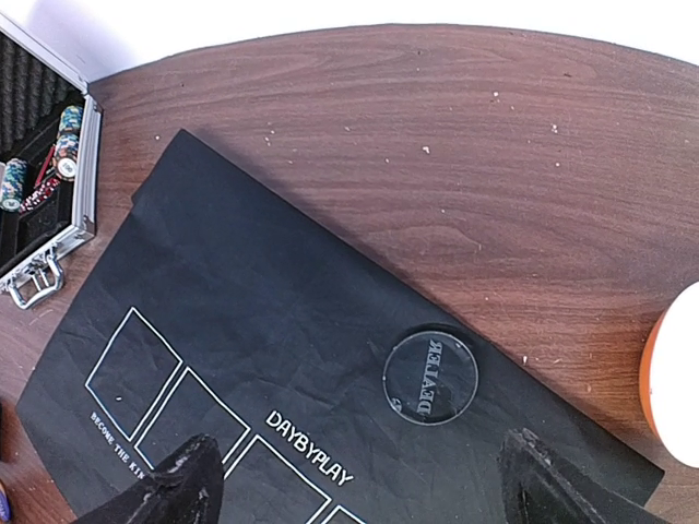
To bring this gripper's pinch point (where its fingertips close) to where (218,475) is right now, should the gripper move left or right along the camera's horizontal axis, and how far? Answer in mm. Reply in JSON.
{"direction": "left", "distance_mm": 41}

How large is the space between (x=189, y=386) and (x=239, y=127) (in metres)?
0.233

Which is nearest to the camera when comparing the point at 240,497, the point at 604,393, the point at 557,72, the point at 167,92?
the point at 604,393

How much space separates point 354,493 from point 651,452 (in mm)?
216

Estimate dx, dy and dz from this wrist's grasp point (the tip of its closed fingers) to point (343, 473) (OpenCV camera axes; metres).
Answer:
(-0.009, 0.088, 0.129)

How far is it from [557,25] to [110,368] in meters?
0.535

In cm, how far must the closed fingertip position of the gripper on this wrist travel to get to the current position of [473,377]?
14.7

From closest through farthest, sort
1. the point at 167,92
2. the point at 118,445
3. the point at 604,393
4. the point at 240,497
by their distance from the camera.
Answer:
the point at 604,393 < the point at 240,497 < the point at 118,445 < the point at 167,92

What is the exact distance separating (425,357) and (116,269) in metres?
0.281

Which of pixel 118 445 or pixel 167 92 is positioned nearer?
pixel 118 445

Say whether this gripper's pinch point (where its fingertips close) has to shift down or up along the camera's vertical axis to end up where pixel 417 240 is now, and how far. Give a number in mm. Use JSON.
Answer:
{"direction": "up", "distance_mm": 68}

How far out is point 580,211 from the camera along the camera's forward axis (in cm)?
24.1

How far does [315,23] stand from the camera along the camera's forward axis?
0.340m

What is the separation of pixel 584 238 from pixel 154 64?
0.518m

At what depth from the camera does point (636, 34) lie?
9.99 inches

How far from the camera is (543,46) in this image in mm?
287

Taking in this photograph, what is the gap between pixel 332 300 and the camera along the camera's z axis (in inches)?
10.01

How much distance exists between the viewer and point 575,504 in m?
0.052

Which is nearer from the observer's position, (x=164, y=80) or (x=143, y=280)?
(x=143, y=280)

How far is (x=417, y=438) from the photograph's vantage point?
0.714 feet

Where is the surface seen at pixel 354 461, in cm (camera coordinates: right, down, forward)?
(0.0, 13.3, 22.2)

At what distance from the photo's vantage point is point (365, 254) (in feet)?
0.866

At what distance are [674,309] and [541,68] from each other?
0.785 feet

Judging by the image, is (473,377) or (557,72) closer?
(473,377)

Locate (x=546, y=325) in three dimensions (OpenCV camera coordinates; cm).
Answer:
(13.0, 4.4, 22.5)

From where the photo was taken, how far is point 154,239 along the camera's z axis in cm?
29.7

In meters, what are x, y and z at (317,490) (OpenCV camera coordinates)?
(-0.025, 0.158, 0.220)
